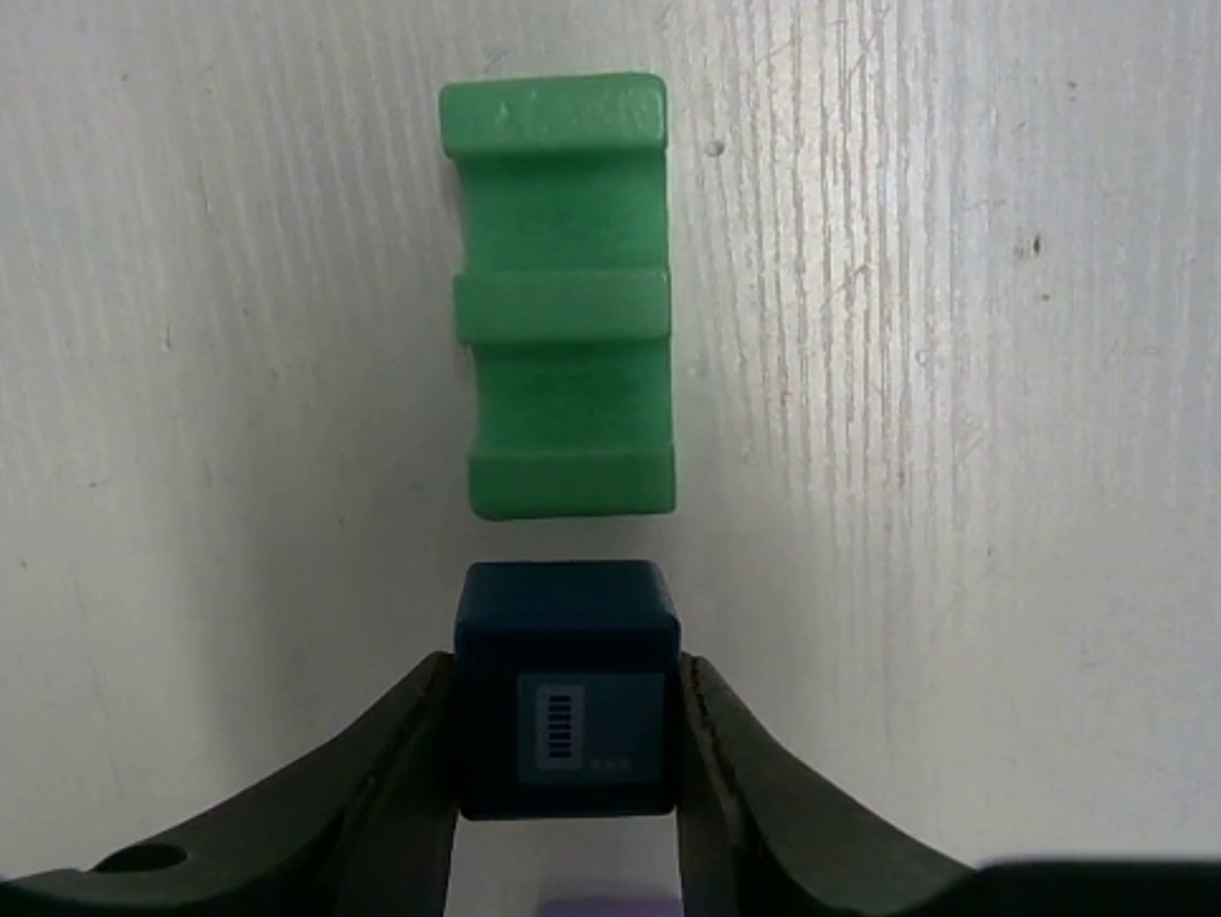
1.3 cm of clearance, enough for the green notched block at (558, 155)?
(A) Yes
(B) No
B
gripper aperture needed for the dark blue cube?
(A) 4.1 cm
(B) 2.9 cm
B
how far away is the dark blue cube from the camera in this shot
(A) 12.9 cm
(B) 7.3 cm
A
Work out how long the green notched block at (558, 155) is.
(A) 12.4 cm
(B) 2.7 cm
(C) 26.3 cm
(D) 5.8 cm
D
